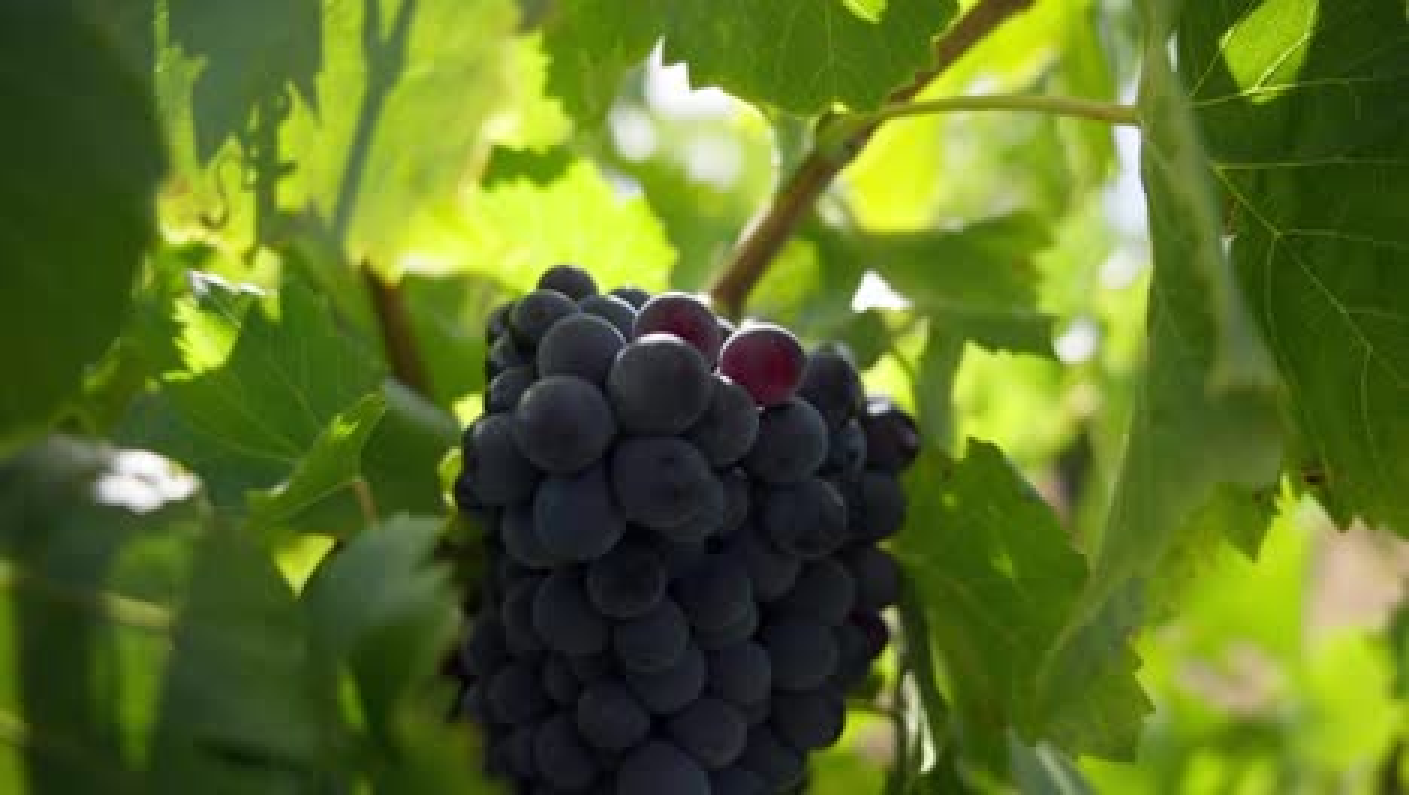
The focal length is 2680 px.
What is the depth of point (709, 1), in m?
0.467
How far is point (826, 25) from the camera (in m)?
0.465
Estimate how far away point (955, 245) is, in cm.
59.4
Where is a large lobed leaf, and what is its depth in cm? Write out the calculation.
Pixel: (290, 414)
Edge pixels: (179, 350), (438, 495)
Size in the image = sqrt((438 - 179)^2 + (495 - 350)^2) = 297 px
Physical size ≈ 5.2 cm
Distance from the camera = focal length * physical size / size in the image = 2680 * 5.2 / 297 = 46.9 cm
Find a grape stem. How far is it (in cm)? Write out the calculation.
Pixel: (982, 103)
Edge pixels: (823, 130), (1133, 106)
Size in the image = sqrt((1133 - 823)^2 + (130 - 106)^2) = 311 px
Physical size ≈ 6.0 cm
Distance from the camera = focal length * physical size / size in the image = 2680 * 6.0 / 311 = 51.7 cm
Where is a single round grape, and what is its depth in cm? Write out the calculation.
Pixel: (657, 386)
Edge pixels: (612, 408), (706, 365)
Size in the image = sqrt((706 - 612)^2 + (408 - 365)^2) = 103 px
Physical size ≈ 1.6 cm
Distance from the camera = focal length * physical size / size in the image = 2680 * 1.6 / 103 = 41.6 cm
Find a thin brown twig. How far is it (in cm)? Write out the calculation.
Pixel: (395, 332)
Edge pixels: (368, 263), (423, 395)
Size in the image = sqrt((423 - 368)^2 + (395 - 263)^2) = 143 px
Physical size ≈ 2.9 cm
Distance from the camera = focal length * physical size / size in the image = 2680 * 2.9 / 143 = 54.3 cm
